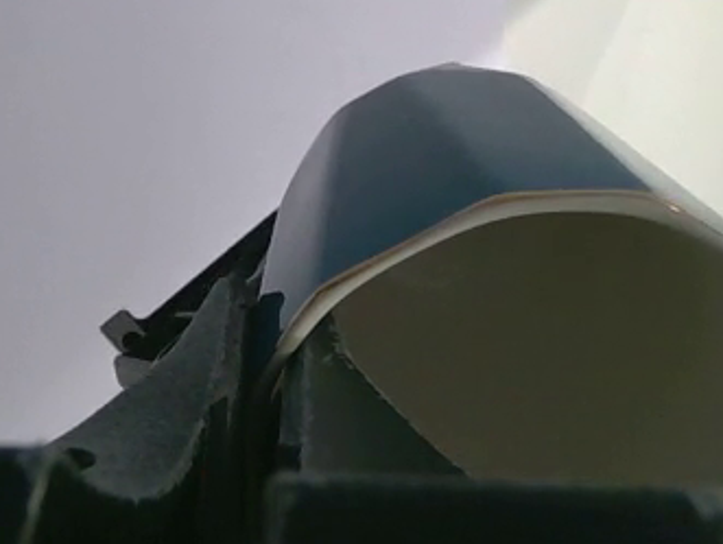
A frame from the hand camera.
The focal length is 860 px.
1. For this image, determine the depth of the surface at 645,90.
Approx. 1.134 meters.
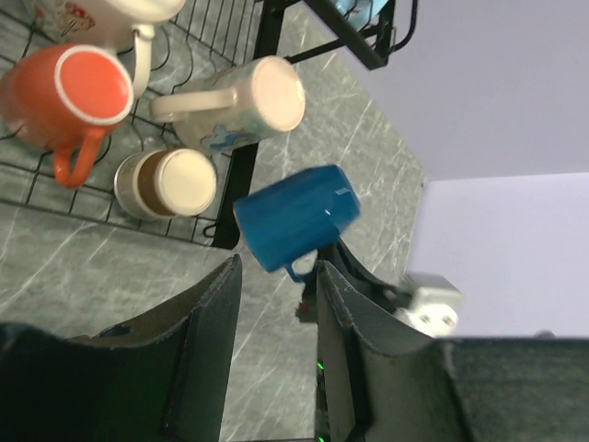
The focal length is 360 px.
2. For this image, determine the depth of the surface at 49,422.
Approx. 0.040 meters.
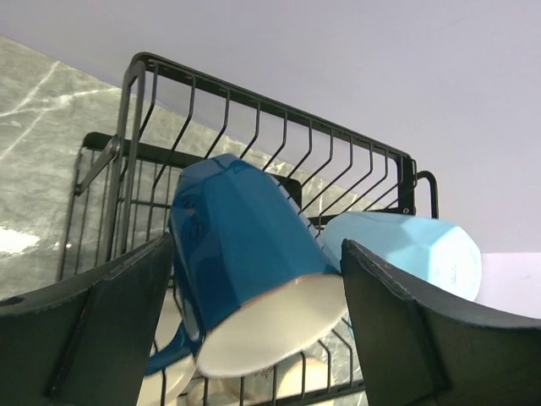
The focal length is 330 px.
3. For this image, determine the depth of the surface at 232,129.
Approx. 0.476 meters.
